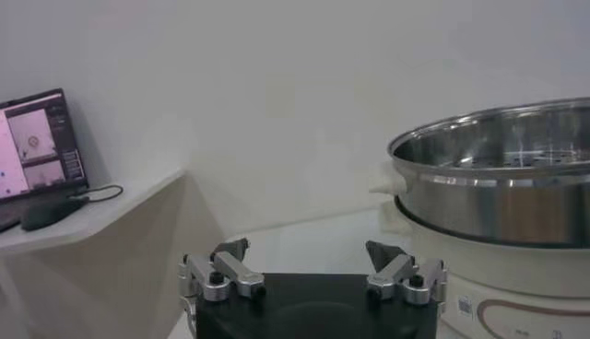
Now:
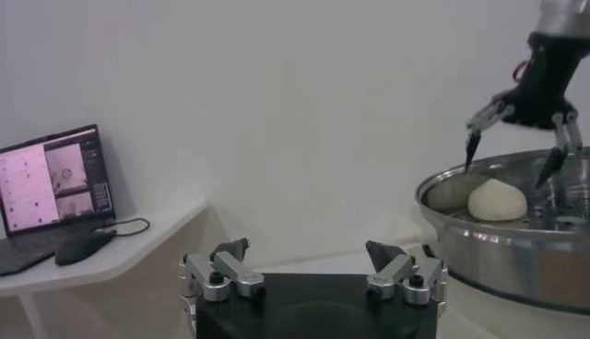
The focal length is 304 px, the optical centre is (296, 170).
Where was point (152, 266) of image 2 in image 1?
[131, 235]
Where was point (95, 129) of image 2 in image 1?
[60, 94]
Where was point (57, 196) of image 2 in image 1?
[25, 166]
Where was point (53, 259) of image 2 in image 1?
[19, 225]
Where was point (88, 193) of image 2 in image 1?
[57, 162]
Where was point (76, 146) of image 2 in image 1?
[42, 112]
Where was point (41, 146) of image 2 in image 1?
[2, 112]
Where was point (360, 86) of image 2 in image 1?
[339, 46]
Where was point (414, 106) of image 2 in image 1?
[393, 67]
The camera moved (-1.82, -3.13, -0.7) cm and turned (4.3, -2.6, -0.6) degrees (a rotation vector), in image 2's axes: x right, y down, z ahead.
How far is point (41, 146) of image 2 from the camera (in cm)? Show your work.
In image 1: (2, 112)
Lens distortion: small
Without the rotation = (2, 112) rotated by (-4.3, 2.6, 0.6) degrees = (31, 134)
Disparity in y = 134 - 146 = -12 px
Pixels from centre = 134 - 170 = -36 px
Depth = (focal length * move down - pixels from centre * move ahead) / disparity = (304 * (-3.13) - (-36) * (-0.7)) / (-12) = (-951.52 - 25.2) / (-12) = -976.72 / (-12) = 81.4 cm
